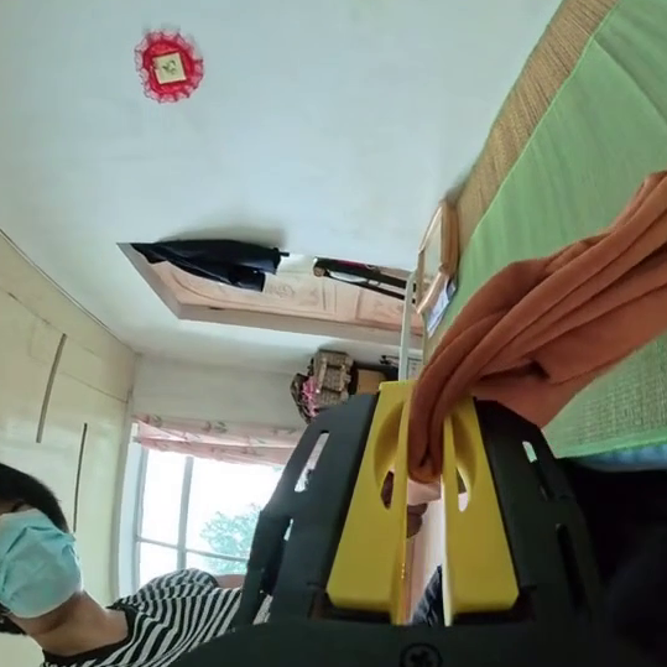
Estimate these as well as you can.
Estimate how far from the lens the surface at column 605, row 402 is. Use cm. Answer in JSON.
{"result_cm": 48.0}
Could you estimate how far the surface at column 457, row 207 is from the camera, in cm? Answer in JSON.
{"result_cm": 175.7}
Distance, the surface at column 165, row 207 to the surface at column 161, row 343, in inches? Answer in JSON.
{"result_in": 114.9}
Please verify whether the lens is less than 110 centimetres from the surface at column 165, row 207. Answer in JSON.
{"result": false}
